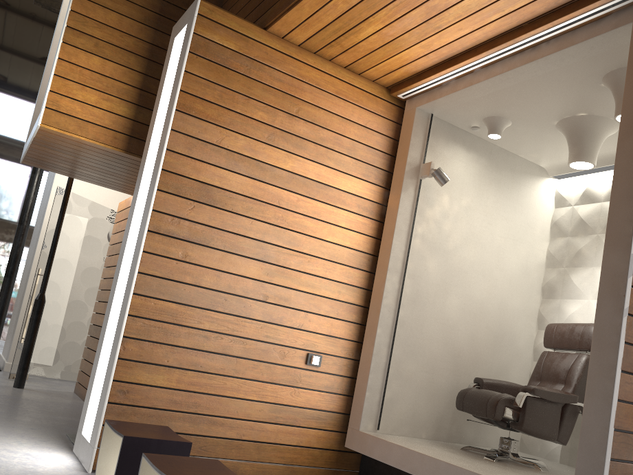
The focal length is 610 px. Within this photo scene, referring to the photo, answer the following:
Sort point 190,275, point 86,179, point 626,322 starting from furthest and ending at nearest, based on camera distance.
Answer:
point 86,179
point 190,275
point 626,322

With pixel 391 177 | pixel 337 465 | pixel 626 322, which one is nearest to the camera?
pixel 626 322

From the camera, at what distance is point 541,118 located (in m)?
4.52

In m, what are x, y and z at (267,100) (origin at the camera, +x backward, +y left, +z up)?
(-4.28, 0.34, 0.95)

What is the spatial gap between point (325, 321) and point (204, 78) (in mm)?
1869

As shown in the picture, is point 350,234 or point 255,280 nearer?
point 255,280

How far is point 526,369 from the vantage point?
16.9 feet

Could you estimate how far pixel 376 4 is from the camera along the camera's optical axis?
3774 millimetres

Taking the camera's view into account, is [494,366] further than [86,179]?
No

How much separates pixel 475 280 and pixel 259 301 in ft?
6.05

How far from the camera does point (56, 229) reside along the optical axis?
6664mm

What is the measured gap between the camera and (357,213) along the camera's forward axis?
4.61 metres

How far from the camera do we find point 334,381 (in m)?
4.39

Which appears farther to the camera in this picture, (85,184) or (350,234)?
(85,184)

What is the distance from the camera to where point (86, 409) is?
3.93 m

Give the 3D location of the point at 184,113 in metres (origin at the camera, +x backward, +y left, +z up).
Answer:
(-3.99, 0.86, 0.80)

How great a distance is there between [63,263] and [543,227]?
5.49m

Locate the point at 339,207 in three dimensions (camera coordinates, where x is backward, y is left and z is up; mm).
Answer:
(-4546, -173, 218)

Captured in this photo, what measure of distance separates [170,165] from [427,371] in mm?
2424

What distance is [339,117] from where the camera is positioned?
458cm

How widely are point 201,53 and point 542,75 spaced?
7.21 feet

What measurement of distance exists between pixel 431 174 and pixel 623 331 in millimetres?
2059

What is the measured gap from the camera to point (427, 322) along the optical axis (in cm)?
464
